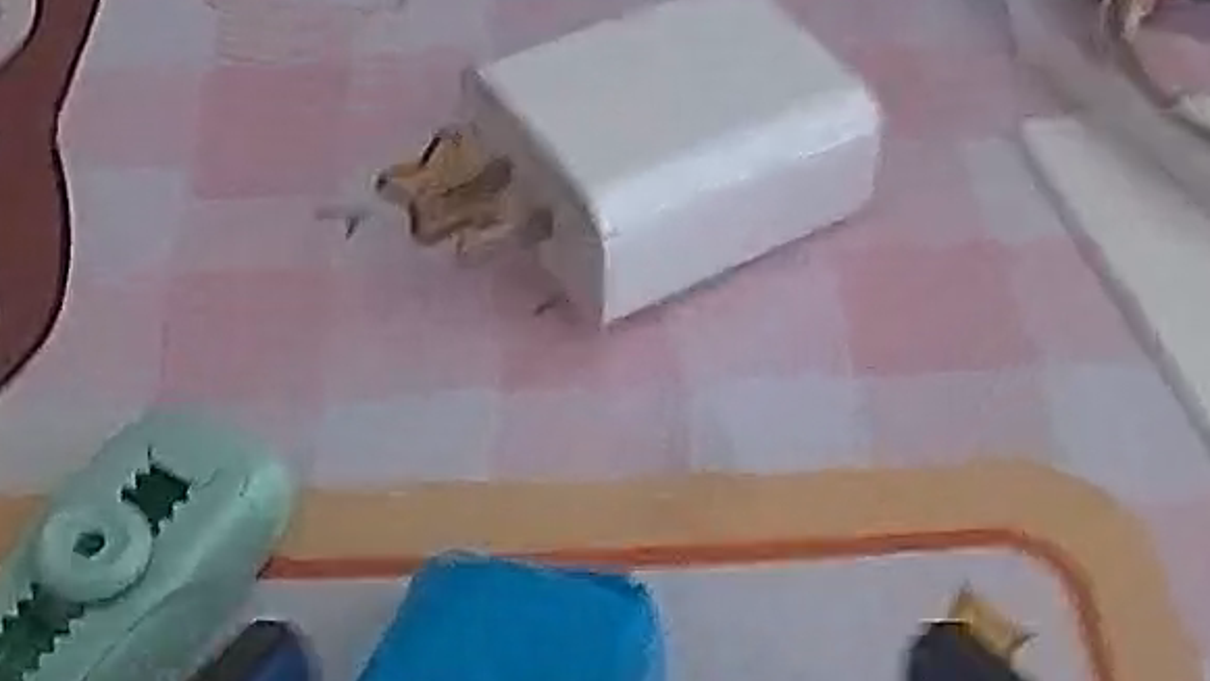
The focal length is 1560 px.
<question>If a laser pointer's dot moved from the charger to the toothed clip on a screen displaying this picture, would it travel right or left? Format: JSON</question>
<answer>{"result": "left"}</answer>
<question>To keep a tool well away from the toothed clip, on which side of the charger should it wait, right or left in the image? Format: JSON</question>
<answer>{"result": "right"}</answer>
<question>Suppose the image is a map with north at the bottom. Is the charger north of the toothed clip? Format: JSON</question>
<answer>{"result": "no"}</answer>
